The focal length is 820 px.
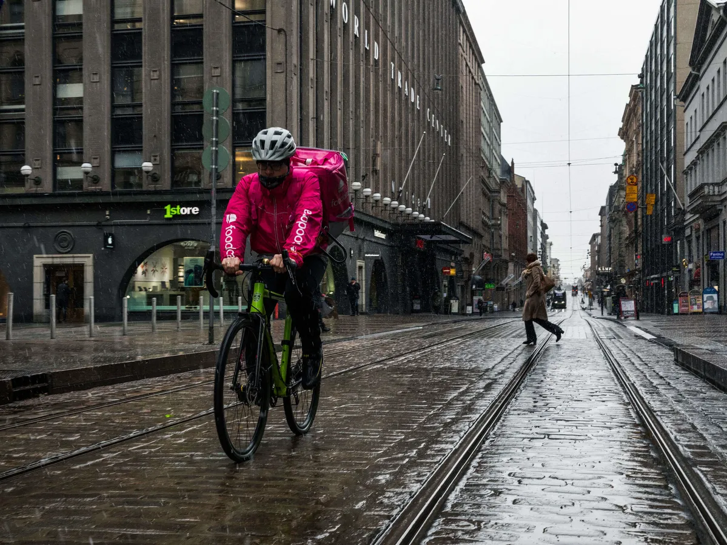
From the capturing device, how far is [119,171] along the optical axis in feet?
100.0

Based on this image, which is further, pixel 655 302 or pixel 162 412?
pixel 655 302

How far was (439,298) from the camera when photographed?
5625 centimetres

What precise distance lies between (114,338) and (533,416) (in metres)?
12.1

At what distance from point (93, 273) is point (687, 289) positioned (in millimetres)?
34660

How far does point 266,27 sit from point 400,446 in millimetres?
26469

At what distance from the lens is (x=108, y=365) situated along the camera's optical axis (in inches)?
404

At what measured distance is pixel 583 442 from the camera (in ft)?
18.2

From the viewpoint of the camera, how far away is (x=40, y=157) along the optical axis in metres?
30.5

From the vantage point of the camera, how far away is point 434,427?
20.1ft

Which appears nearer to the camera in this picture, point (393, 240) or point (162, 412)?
point (162, 412)

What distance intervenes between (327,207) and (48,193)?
90.1ft

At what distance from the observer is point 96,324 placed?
27.0 m

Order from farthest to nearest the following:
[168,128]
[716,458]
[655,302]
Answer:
[655,302], [168,128], [716,458]

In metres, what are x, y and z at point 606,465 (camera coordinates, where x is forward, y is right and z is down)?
(4.82, 1.42, 1.13)

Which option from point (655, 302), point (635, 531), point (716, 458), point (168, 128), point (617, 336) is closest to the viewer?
point (635, 531)

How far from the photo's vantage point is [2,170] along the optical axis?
3093cm

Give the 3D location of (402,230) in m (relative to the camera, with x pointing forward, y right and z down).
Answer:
(44.25, 2.09, -2.28)

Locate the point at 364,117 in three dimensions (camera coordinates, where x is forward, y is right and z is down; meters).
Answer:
(39.16, 0.03, -7.36)

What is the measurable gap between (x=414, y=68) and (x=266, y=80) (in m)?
23.2

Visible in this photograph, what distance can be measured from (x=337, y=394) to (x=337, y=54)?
2906 cm

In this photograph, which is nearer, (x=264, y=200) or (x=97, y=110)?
(x=264, y=200)

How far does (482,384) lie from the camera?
9.09 m
